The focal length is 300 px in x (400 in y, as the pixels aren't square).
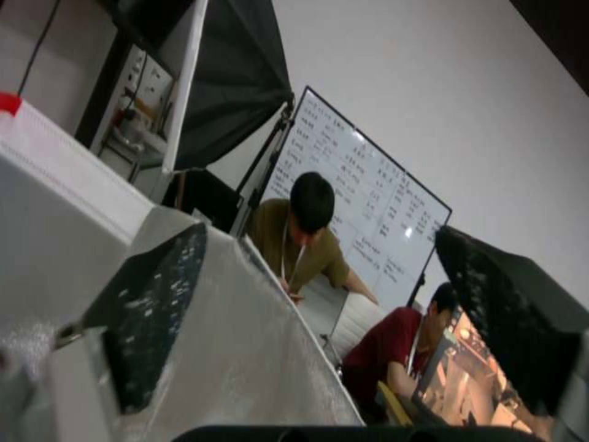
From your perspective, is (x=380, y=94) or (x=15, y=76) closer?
(x=15, y=76)

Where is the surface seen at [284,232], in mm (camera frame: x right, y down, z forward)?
(-51, 43, 1480)

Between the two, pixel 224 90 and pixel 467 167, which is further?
pixel 467 167

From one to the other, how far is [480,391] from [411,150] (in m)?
1.793

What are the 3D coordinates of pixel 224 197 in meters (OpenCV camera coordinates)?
(-0.574, -0.148, 2.443)

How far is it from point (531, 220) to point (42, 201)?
331.3cm

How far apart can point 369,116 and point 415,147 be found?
1.470 ft

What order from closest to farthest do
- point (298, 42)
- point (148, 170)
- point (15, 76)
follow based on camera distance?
point (15, 76)
point (148, 170)
point (298, 42)

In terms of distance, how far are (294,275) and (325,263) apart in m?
0.179

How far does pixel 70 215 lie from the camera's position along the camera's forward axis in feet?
0.690

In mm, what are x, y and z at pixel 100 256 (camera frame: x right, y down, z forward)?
(-151, 21, 229)

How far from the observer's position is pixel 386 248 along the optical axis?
101.68 inches

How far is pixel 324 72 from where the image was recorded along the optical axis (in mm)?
2409

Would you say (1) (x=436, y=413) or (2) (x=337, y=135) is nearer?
(1) (x=436, y=413)

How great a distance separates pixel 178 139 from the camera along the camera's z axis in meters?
0.932

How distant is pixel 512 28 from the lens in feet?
8.029

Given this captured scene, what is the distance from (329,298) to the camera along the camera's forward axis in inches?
72.58

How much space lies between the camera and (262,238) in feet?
4.828

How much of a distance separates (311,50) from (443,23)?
1109 millimetres

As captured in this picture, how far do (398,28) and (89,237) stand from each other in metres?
2.688

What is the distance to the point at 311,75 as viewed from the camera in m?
2.405

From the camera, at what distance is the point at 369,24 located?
239.6cm

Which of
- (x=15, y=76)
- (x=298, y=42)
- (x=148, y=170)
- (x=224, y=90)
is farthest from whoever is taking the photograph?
(x=298, y=42)
